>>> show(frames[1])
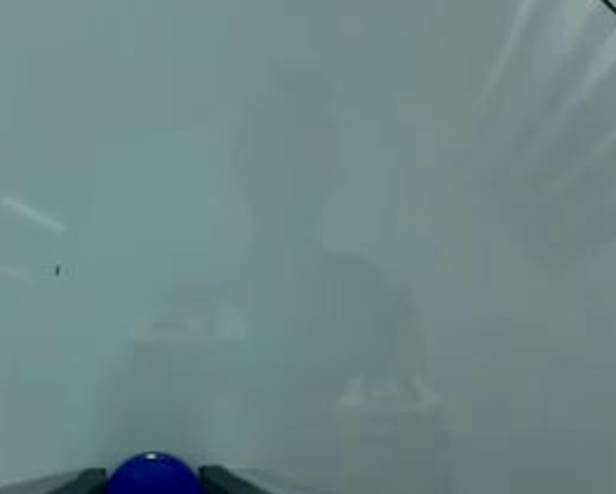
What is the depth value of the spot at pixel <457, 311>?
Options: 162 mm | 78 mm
162 mm
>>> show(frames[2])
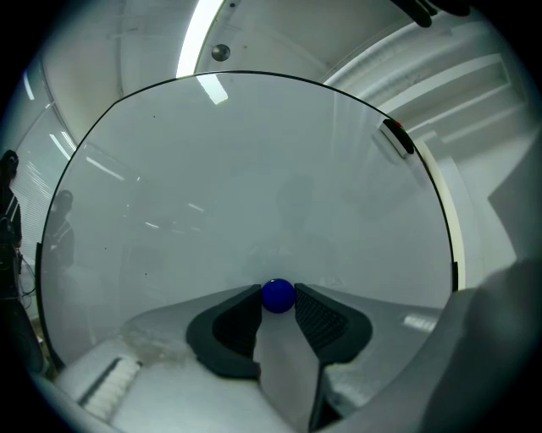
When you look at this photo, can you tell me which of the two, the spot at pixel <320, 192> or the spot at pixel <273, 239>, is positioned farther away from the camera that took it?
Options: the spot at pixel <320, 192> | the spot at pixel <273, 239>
the spot at pixel <320, 192>
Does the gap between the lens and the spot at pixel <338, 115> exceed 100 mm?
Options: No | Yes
Yes
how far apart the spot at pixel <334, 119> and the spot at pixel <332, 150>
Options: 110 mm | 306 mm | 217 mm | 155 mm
110 mm
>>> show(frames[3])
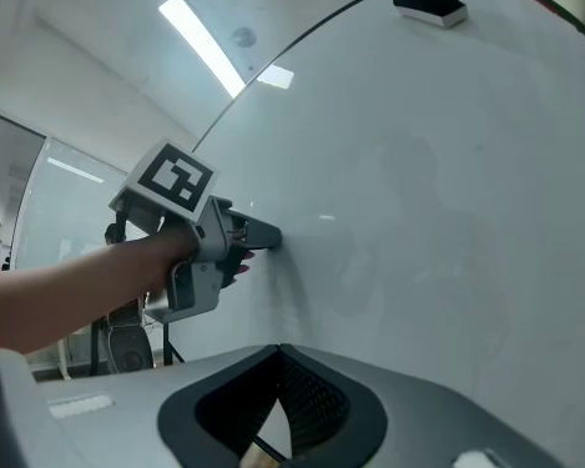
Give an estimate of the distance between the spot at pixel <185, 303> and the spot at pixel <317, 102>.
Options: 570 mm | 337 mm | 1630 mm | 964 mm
337 mm
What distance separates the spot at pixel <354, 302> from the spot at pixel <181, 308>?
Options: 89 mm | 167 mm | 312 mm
167 mm
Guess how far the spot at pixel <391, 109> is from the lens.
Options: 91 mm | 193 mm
193 mm
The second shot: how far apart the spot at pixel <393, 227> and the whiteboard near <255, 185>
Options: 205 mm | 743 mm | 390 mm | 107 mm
205 mm
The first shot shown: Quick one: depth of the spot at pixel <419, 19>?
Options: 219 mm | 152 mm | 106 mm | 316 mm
219 mm
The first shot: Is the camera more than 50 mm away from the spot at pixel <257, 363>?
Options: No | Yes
Yes
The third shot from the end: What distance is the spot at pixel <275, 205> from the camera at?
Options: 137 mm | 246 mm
137 mm
